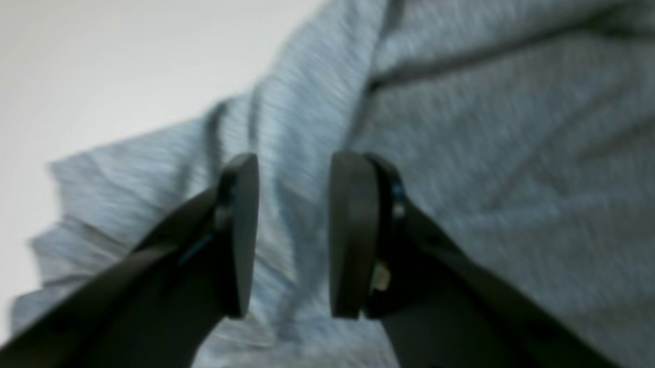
Nearer to camera: pixel (356, 359), or pixel (351, 262)?
A. pixel (351, 262)
B. pixel (356, 359)
=> A
In the actual world, pixel (425, 169) is how far from pixel (416, 317)?
A. 8.8 inches
B. 4.9 inches
=> B
How much distance separates the camera from pixel (425, 169)?
A. 7.8 inches
B. 16.9 inches
C. 36.8 inches
=> A
What's the depth of pixel (278, 129) in this frame?
A. 7.2 inches
B. 12.4 inches
=> A
What distance separates pixel (207, 205) from the camera?
A. 7.6 inches
B. 3.7 inches
=> B
